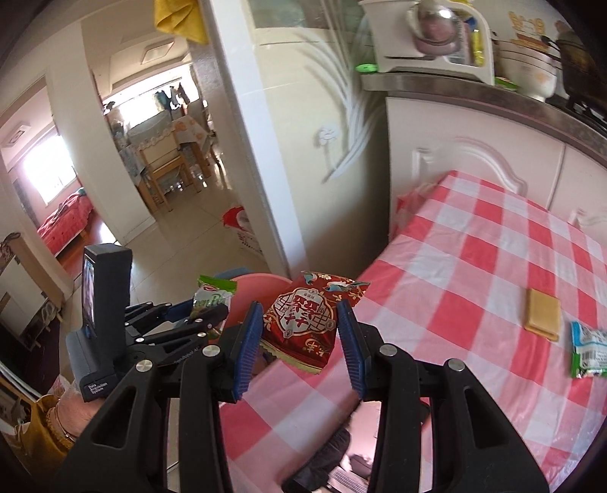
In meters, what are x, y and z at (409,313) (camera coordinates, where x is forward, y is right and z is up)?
(0.220, 0.117, -0.071)

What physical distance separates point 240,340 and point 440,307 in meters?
0.221

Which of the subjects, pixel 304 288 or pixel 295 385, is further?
pixel 295 385

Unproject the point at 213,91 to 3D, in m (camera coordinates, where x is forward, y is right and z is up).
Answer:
(0.339, -0.162, 0.290)

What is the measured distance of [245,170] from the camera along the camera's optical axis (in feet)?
1.504

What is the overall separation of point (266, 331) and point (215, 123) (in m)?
0.498

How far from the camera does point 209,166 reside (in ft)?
8.108

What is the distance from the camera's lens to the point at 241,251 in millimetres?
1310

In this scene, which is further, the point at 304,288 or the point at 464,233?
the point at 464,233

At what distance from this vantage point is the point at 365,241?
776 millimetres

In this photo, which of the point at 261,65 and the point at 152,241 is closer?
the point at 261,65

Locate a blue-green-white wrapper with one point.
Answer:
[590, 353]

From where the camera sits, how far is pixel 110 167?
1423mm

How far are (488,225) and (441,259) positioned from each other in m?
0.125

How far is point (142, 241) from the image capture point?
1.734 meters

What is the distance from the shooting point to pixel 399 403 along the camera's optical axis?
0.049 meters

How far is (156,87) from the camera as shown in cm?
335.7

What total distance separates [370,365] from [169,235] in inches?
76.38
